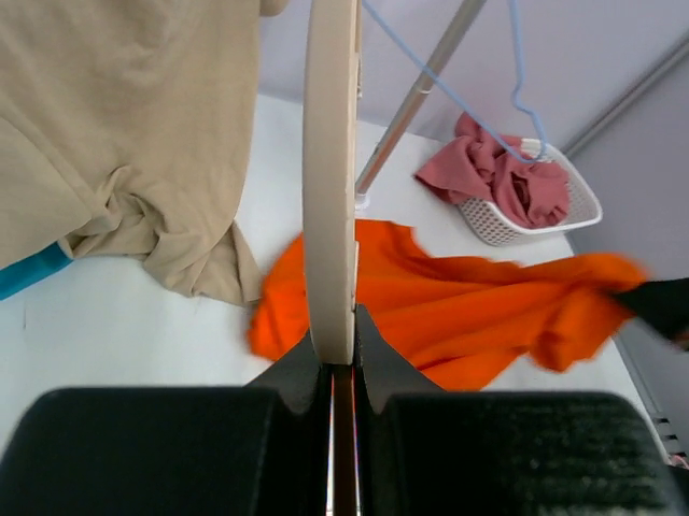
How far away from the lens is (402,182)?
0.833m

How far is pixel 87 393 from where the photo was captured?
0.113 feet

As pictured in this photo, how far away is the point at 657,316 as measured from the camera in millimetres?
421

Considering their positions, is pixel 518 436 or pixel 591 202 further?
pixel 591 202

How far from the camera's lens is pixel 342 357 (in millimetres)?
86

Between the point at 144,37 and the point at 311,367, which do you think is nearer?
the point at 311,367

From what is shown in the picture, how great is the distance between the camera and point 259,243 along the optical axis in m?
0.624

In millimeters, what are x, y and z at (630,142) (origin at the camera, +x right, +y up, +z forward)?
(643, 272, 949)

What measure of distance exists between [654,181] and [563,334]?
664mm

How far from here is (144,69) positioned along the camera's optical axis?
1.373 feet

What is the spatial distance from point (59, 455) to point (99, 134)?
1.643 ft

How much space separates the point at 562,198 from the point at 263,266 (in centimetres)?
63.5

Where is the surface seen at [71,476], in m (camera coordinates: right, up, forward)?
(-0.020, -0.016, 0.030)

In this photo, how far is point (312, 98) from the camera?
6.7cm

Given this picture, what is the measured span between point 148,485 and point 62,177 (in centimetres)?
38.4

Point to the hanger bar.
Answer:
[331, 183]

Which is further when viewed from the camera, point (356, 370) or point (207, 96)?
point (207, 96)

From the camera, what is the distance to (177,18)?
0.406m
